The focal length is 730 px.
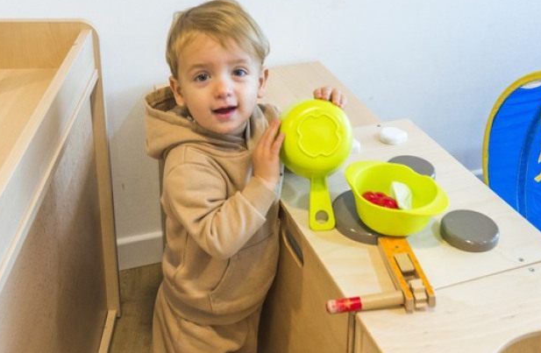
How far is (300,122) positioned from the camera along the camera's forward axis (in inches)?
40.1

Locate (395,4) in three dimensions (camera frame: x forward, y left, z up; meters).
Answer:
(1.78, -0.31, 0.42)

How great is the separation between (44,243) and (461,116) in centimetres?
130

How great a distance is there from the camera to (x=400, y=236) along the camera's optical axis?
97cm

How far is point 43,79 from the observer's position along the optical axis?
53.3 inches

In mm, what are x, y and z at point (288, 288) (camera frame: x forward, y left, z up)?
(1129, -29, -175)

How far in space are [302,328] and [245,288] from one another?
11cm

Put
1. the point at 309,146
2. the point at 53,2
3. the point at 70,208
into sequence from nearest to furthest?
the point at 309,146, the point at 70,208, the point at 53,2

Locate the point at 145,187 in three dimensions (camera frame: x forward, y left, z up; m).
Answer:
(1.78, 0.30, -0.03)

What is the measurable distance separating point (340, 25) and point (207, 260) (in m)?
0.86

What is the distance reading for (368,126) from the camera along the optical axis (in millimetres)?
1283

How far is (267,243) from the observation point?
1.10 meters

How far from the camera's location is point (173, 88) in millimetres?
1085

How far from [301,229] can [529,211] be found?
0.92 m

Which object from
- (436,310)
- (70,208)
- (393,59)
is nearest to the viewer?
(436,310)

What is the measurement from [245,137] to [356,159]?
0.64ft

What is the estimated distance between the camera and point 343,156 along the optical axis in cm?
102

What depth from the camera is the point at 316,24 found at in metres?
1.73

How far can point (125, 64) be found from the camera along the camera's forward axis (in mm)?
1614

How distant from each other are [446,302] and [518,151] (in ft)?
3.36

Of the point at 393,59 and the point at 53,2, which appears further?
the point at 393,59

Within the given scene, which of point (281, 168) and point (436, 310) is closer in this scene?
point (436, 310)

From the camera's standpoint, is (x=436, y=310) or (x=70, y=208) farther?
(x=70, y=208)
